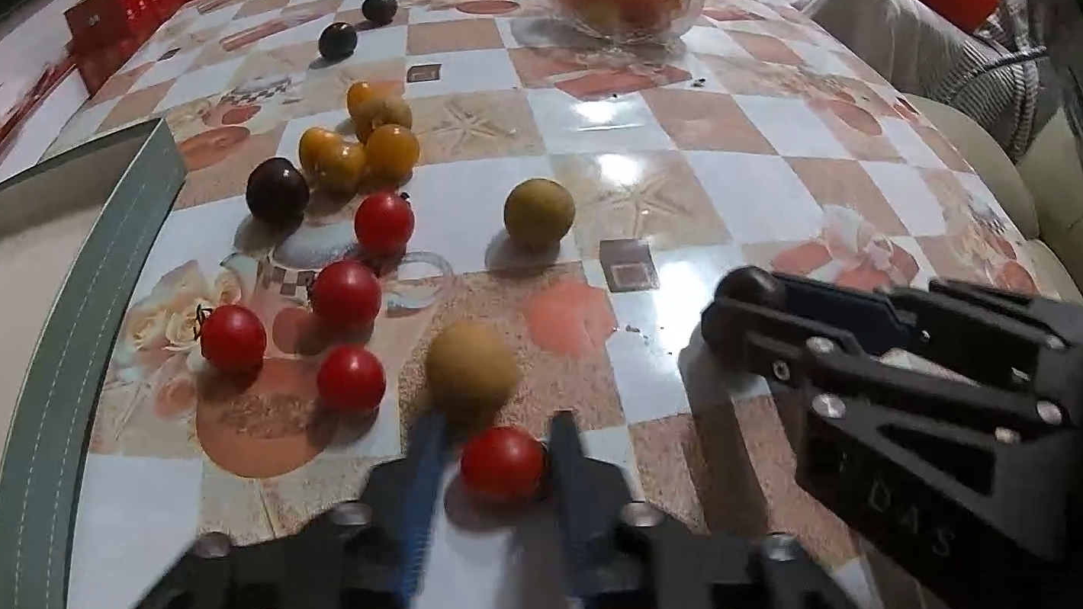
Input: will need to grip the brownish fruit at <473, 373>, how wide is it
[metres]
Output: 0.024 m
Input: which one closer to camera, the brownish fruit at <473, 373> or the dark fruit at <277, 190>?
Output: the brownish fruit
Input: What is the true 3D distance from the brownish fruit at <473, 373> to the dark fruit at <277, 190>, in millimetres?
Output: 111 mm
